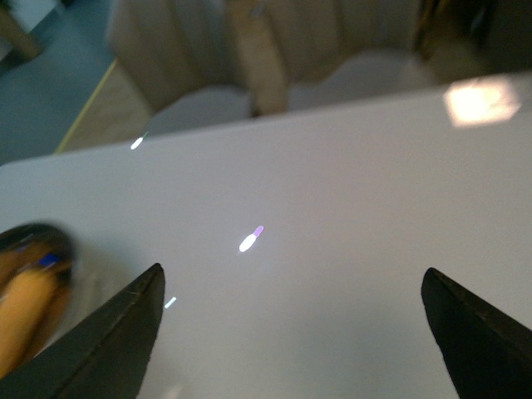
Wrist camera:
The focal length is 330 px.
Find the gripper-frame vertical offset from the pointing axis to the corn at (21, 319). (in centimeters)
25.6 cm down.
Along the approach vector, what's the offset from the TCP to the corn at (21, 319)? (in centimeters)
Around 20.0 cm.
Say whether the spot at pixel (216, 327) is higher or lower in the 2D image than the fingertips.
Lower.
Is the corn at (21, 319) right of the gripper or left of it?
Left.
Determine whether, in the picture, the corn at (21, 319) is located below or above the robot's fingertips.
Below.
